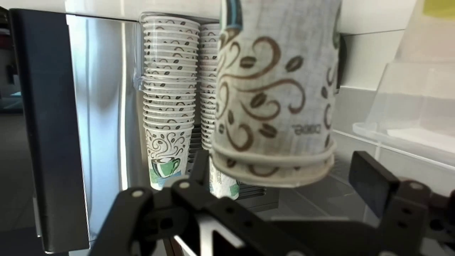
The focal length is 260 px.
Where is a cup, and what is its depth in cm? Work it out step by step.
Position in the image: (168, 141)
Opposite edges: (147, 156), (187, 159)
Apparent size = √((187 − 147)² + (159 − 156)²) = 40 px
Real size ≈ 6.8 cm
Depth = focal length × real size / apparent size = 260 × 6.8 / 40 = 44.2 cm
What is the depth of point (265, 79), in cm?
10.4
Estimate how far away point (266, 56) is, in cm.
10.2
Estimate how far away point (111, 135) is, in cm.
50.2
